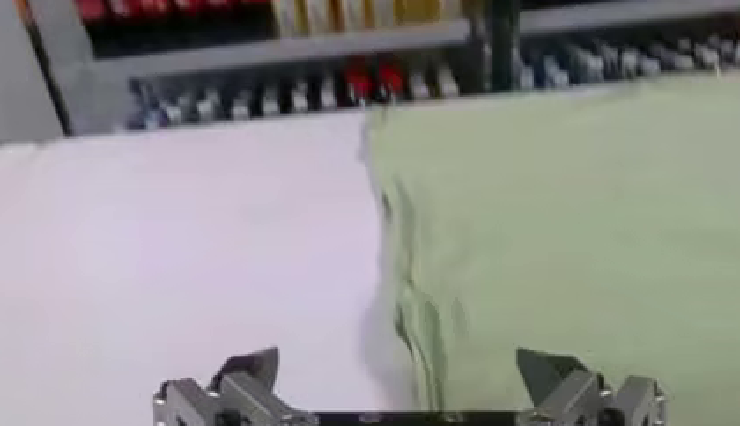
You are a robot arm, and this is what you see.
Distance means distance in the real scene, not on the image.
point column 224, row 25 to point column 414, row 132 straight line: 0.9 metres
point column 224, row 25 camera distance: 1.3 metres
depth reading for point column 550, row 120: 0.6 metres
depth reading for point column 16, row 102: 2.0 metres
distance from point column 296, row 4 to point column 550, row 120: 0.8 metres
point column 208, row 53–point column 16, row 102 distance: 1.1 metres
